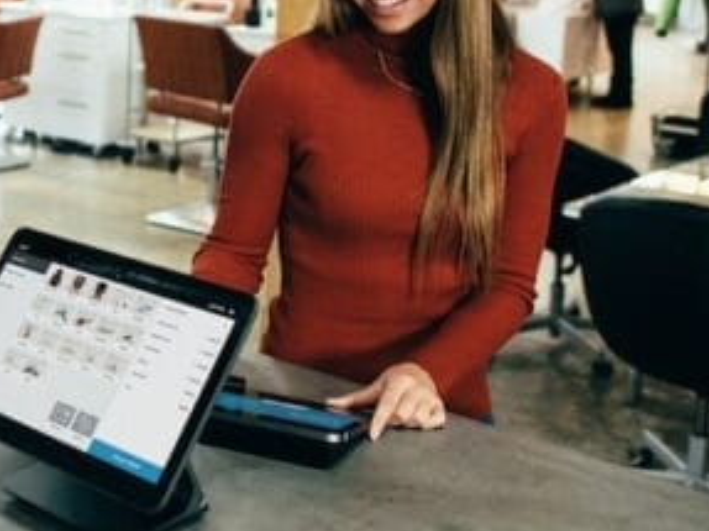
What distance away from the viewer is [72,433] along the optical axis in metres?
1.55

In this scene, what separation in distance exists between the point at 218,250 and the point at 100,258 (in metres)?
0.63

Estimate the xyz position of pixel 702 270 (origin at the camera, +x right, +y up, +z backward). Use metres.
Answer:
(0.80, -0.01, -3.69)

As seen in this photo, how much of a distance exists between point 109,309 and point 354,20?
0.84 meters

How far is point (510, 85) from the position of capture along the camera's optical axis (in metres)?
2.24

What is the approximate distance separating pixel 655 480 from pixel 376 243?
59cm

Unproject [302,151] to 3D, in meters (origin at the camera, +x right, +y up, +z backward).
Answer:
(-0.08, 0.17, -2.23)

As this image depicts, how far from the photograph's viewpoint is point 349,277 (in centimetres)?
225

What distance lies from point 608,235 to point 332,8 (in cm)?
173

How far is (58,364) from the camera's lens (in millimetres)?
1587

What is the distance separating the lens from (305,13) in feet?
13.7

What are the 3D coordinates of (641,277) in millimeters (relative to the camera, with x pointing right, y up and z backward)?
(683, -29, -3785)

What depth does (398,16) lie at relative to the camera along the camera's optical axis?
218 centimetres

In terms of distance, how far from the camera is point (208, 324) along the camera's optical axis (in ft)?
4.97

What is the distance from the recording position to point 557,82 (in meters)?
2.35

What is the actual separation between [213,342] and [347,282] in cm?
76

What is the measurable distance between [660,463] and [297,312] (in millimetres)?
2434

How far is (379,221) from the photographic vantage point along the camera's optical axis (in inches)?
87.5
